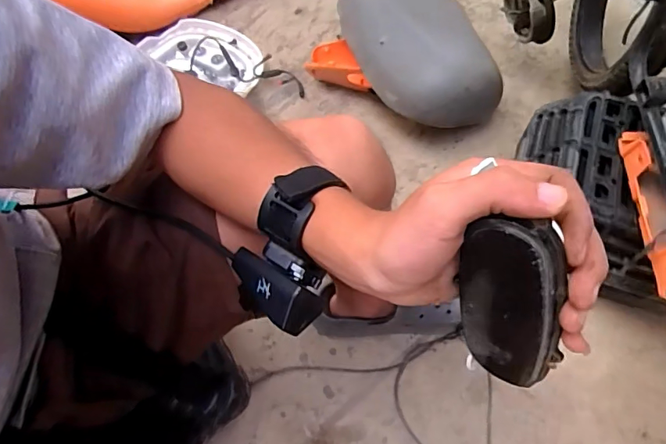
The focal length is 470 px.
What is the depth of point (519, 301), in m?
0.241
